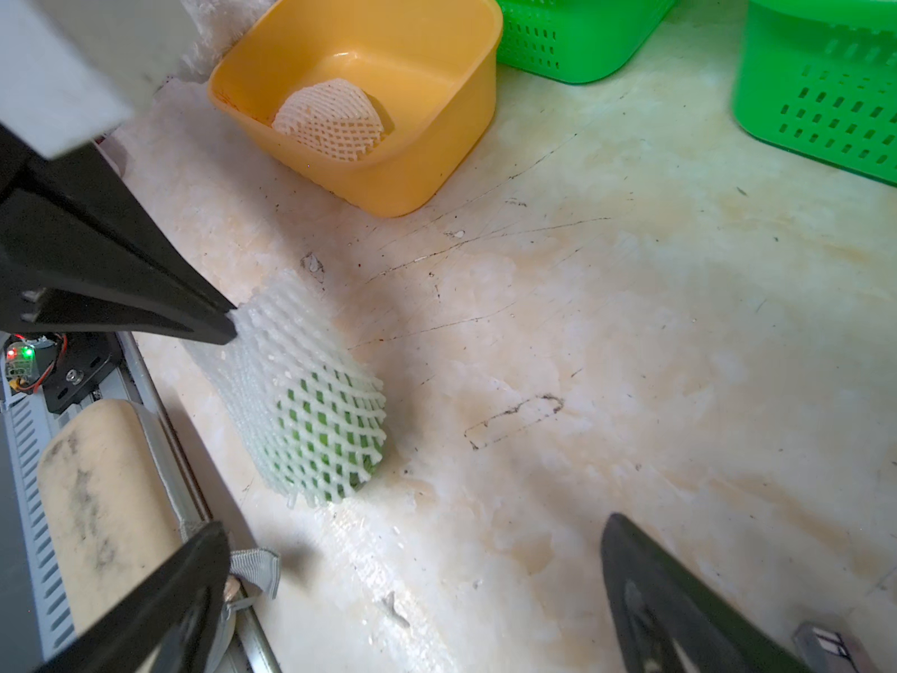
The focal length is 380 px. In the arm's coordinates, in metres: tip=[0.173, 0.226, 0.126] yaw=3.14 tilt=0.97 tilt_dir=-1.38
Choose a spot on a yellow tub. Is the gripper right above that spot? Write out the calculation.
Yellow tub: at (412, 50)
Going straight down, the gripper lands at: (471, 544)
Offset right in the image ≈ -0.023 m
Offset up in the image ≈ 0.369 m
Image right, in the arm's axes = (cos(yaw), sin(yaw)) = (cos(3.14), sin(3.14)) = (-1.000, 0.002)
Image up, in the arm's axes = (-sin(yaw), cos(yaw)) = (-0.002, -1.000)
Move = offset right * image right + offset up * image up = -0.023 * (-1.000, 0.002) + 0.369 * (-0.002, -1.000) = (0.022, -0.369) m
Goal = tip + move = (0.173, 0.226) + (0.022, -0.369) = (0.195, -0.143) m
Length of the move = sqrt(0.022^2 + (-0.369)^2) = 0.370 m
Lined up (within 0.02 m)? 0.370 >= 0.02, so no
